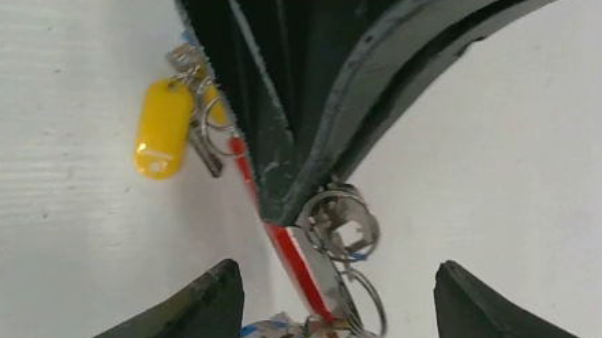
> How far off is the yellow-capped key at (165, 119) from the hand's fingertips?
5.5 in
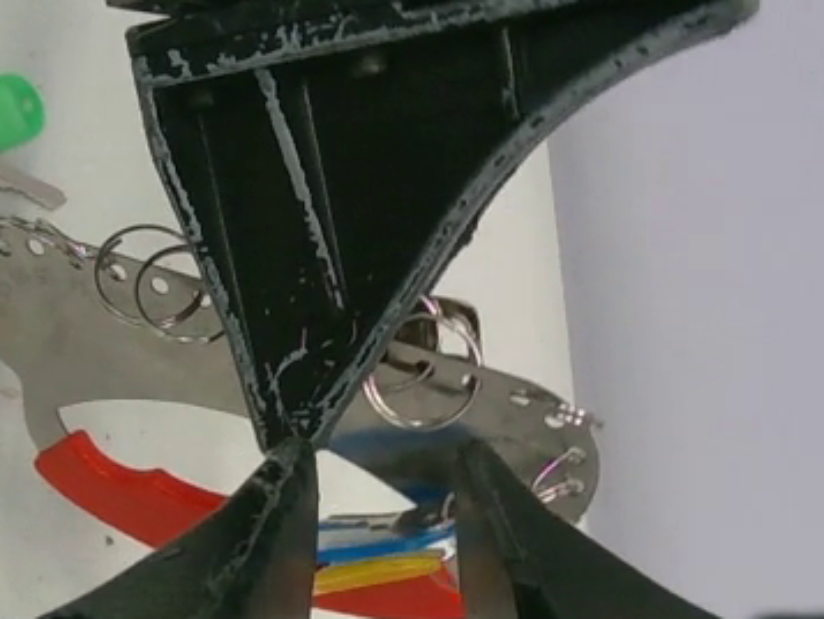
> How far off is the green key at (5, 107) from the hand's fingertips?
8.6 in
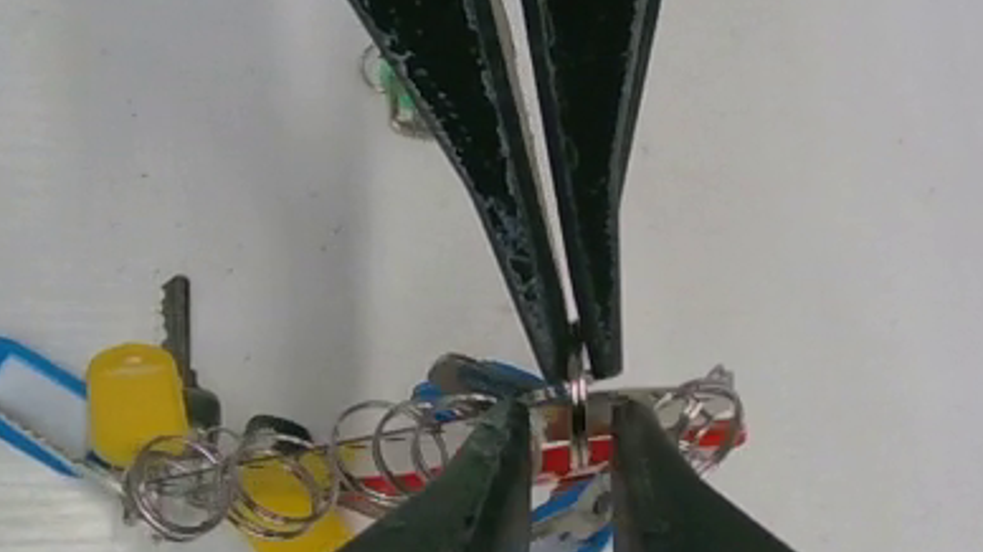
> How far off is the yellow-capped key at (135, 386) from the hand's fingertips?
6.0 in
